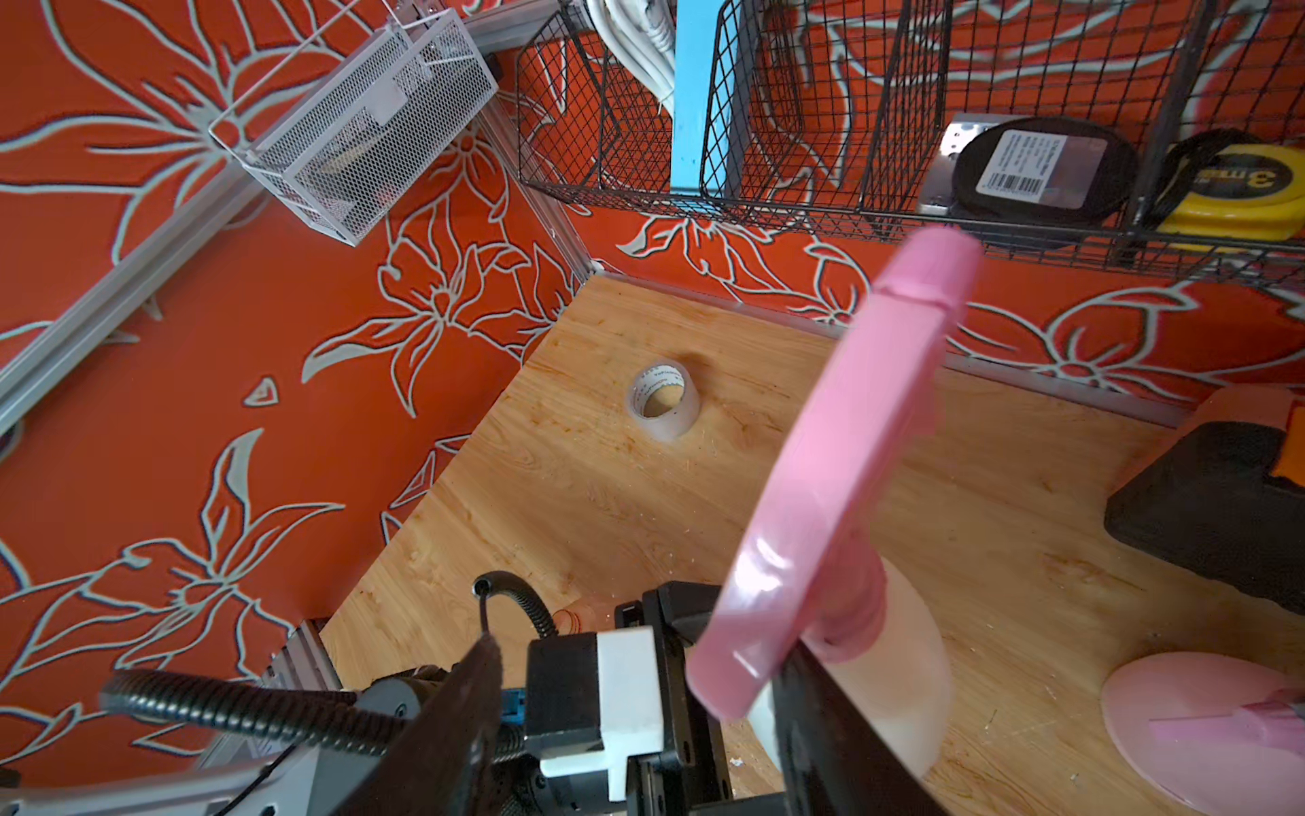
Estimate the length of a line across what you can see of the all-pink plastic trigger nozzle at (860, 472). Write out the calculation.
True size ≈ 7.9 cm
Opposite edges: (767, 682), (966, 235)
Apparent size = √((966 − 767)² + (682 − 235)²) = 489 px
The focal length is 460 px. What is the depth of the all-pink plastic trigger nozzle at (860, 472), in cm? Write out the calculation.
Distance from the camera = focal length × true size ÷ apparent size = 460 × 7.9 ÷ 489 = 7.4 cm
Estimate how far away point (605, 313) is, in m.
0.80
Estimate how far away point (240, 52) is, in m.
0.49
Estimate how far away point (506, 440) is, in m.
0.74
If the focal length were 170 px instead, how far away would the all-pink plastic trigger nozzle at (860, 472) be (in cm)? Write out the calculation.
Distance from the camera = focal length × true size ÷ apparent size = 170 × 7.9 ÷ 489 = 2.7 cm
